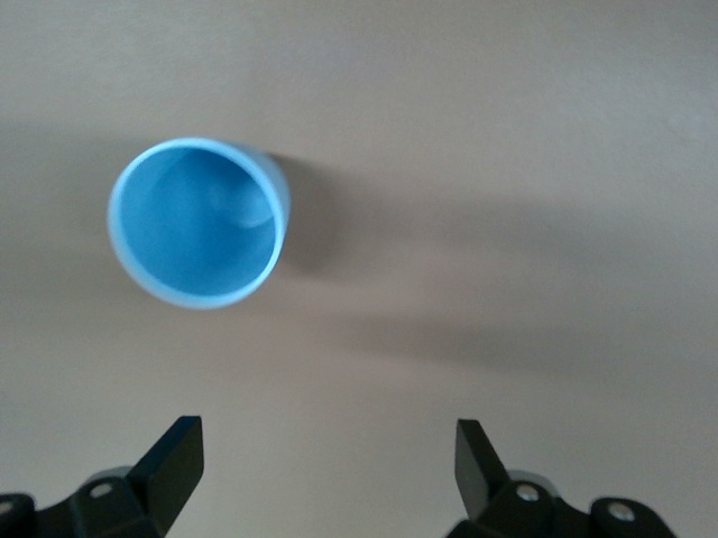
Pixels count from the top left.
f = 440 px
the cup seen at column 198, row 222 height off gripper centerline, wrist view: 8 cm up
the cup seen at column 198, row 222 observed depth: 28 cm
the cup seen at column 198, row 222 lateral position vs fingertips: 9 cm to the left
